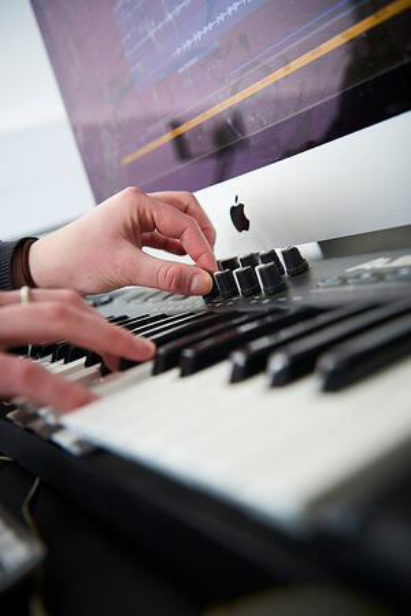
**Question:** What depth does the camera see the knob row at [255, 273] at (cm)?
**Answer:** 50.2 cm

**Question:** What distance is the black key at [277, 339] from the camera at (cm)?
**Answer:** 36.2 cm

